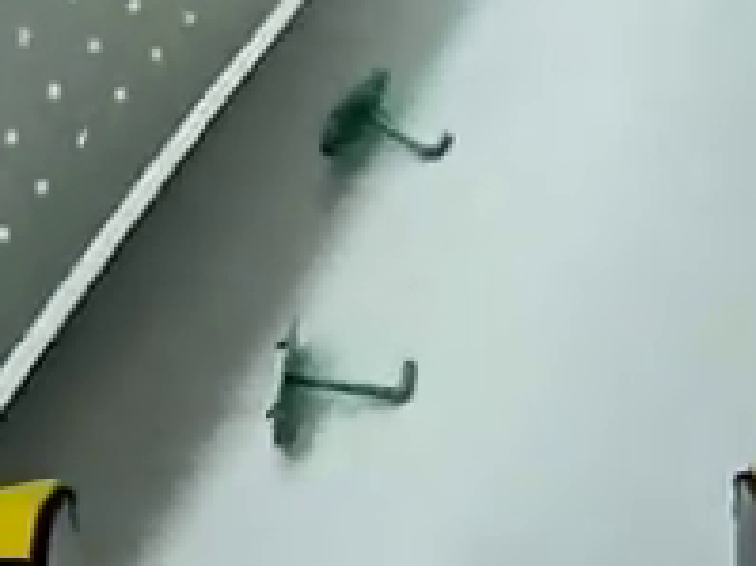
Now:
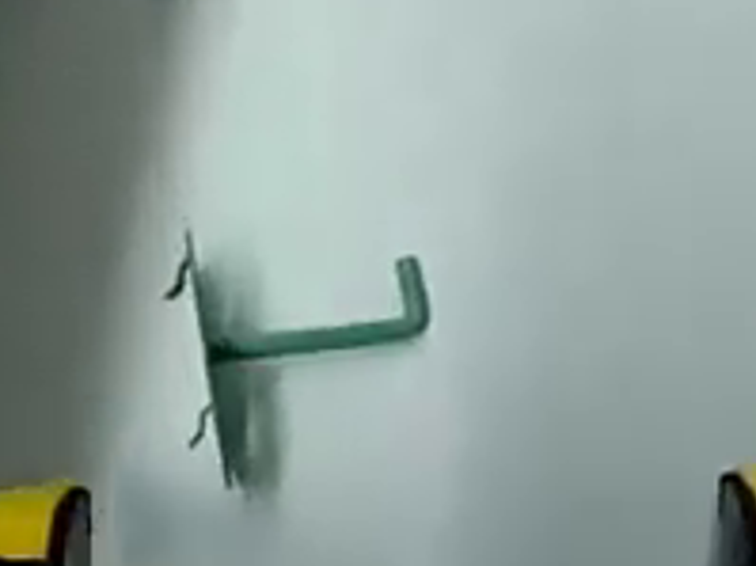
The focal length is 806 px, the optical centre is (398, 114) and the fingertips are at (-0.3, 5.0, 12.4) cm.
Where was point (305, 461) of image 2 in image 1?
[332, 470]
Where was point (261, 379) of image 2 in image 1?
[313, 406]
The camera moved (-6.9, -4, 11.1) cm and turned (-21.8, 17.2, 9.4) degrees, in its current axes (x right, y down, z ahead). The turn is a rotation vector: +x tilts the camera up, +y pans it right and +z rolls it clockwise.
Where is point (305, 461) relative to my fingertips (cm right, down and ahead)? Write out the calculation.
Same point in image 1: (332, 470)
Lens distortion: large, but it has little effect on this depth
With the camera's turn undone = (332, 470) rotated by (21.8, -17.2, -9.4) degrees = (125, 178)
Disparity in y = 178 - 461 = -283 px
Pixels from centre = 178 - 114 = 64 px
Depth = (focal length * move down - pixels from centre * move ahead) / disparity = (806 * (-4) - 64 * 11.1) / (-283) = (-3224 - 710.4) / (-283) = -3934.4 / (-283) = 13.9 cm
Right of the camera ~ -1.7 cm
Down from the camera ~ 6.4 cm
Offset = (right, down, depth) - fingertips = (-1.7, 6.4, 13.9) - (-0.3, 5.0, 12.4) = (-1.4, 1.4, 1.5) cm
Is that point where the fingertips would close? maybe
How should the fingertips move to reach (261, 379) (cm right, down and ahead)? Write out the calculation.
Same point in image 1: (313, 406)
Lens distortion: large, but it has little effect on this depth
With the camera's turn undone = (313, 406) rotated by (21.8, -17.2, -9.4) degrees = (91, 126)
Disparity in y = 126 - 379 = -253 px
Pixels from centre = 126 - 114 = 12 px
Depth = (focal length * move down - pixels from centre * move ahead) / disparity = (806 * (-4) - 12 * 11.1) / (-253) = (-3224 - 133.2) / (-253) = -3357.2 / (-253) = 13.3 cm
Right of the camera ~ -2.4 cm
Down from the camera ~ 4.6 cm
Offset = (right, down, depth) - fingertips = (-2.4, 4.6, 13.3) - (-0.3, 5.0, 12.4) = (-2.1, -0.4, 0.9) cm
Is that point where the fingertips would close? maybe
